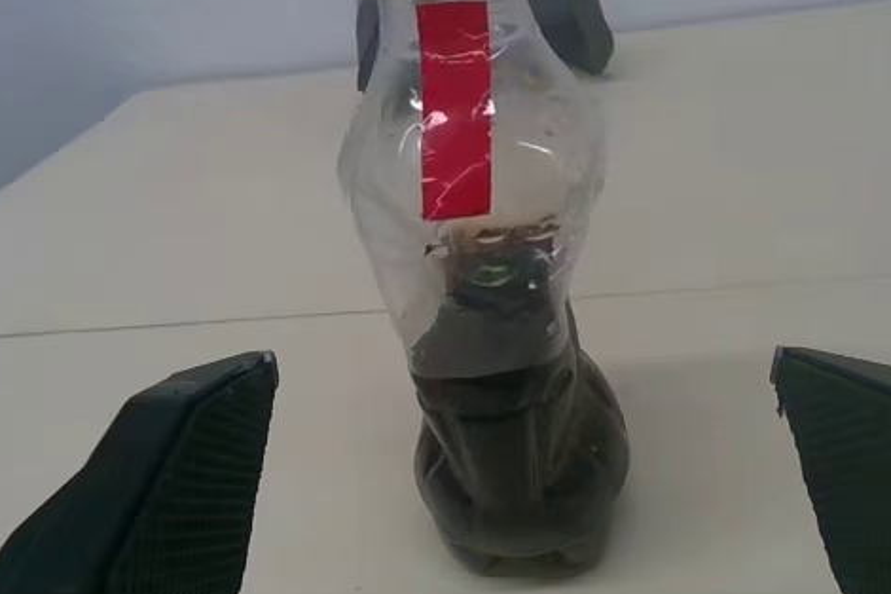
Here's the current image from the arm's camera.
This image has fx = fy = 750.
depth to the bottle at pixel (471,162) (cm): 12.5
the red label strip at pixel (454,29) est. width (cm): 1.1
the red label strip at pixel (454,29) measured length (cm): 3.5
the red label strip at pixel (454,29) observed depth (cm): 12.1
